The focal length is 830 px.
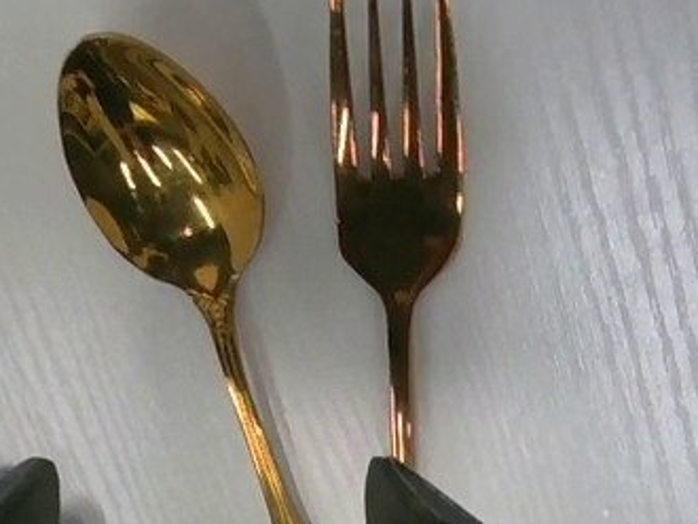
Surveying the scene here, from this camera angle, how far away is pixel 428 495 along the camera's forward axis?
0.121m

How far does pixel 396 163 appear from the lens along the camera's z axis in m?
0.156

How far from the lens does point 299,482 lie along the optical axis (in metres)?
0.177

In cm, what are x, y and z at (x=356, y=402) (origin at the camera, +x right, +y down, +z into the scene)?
(0.1, 2.9, 17.0)

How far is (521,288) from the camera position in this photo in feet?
0.529

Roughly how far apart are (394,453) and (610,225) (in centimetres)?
6.0

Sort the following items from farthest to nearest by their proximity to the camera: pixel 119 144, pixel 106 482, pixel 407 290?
pixel 106 482 → pixel 407 290 → pixel 119 144

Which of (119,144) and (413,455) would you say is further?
(413,455)

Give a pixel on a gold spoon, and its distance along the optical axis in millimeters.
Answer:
(189,248), 147 millimeters

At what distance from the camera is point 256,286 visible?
166 millimetres

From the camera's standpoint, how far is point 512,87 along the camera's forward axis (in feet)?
0.500

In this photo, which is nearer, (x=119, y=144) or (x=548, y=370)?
(x=119, y=144)

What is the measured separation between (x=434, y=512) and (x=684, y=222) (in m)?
0.075

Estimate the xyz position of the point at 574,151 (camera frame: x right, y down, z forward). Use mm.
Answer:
(38, -19, 154)

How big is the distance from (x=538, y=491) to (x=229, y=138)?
0.308 ft

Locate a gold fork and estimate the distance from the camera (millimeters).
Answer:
[396,206], 157 millimeters

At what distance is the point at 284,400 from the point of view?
172mm

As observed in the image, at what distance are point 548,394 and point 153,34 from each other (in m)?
0.102

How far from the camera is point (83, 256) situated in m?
0.168
